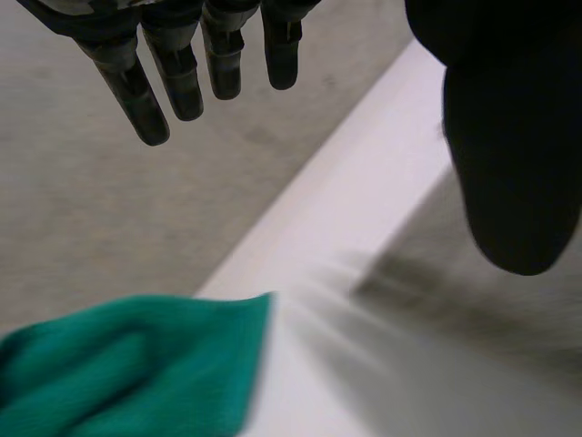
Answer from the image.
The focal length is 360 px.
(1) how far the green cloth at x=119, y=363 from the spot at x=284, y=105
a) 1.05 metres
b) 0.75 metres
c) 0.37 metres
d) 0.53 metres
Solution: d
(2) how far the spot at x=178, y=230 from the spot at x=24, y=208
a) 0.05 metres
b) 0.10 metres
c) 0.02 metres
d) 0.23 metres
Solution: d
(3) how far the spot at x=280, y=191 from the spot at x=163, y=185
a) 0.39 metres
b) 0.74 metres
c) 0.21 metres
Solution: c
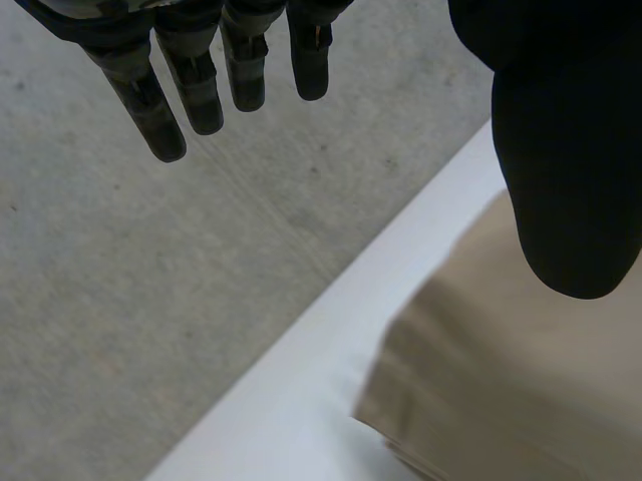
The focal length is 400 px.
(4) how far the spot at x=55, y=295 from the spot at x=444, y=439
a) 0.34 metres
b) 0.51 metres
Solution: b
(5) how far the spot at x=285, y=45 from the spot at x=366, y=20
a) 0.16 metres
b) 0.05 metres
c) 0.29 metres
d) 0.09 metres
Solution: a
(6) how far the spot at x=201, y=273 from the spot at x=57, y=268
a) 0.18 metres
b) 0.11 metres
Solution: a
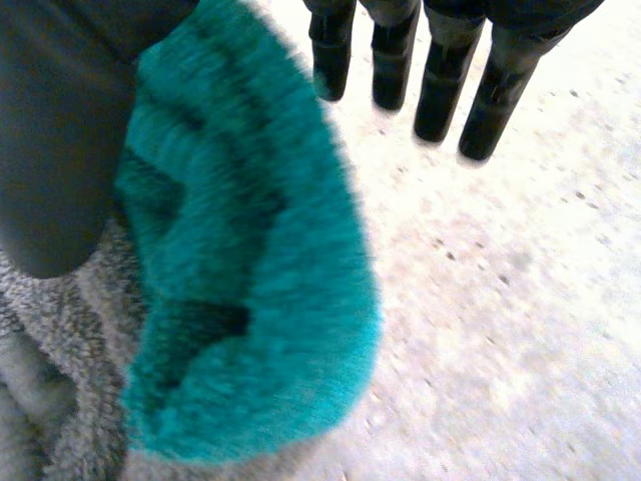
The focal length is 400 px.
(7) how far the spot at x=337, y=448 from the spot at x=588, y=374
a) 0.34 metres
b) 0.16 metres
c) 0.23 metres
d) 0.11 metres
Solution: a
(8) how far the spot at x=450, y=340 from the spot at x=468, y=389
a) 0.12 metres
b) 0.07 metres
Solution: b
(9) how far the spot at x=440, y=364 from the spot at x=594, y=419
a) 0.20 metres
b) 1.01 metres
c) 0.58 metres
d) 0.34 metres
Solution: a
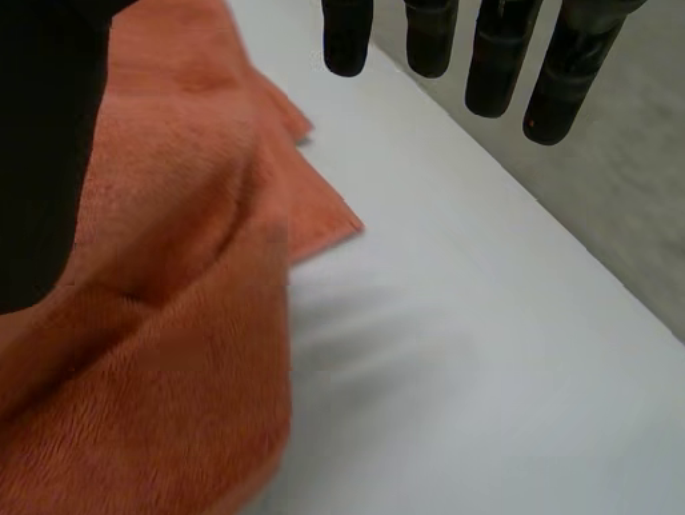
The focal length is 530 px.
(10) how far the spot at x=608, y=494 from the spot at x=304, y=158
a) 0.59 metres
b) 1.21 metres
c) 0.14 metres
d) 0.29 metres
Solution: d
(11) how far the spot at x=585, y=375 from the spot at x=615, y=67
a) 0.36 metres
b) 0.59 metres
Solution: a
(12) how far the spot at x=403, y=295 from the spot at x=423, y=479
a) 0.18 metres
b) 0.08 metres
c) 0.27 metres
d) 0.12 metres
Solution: d
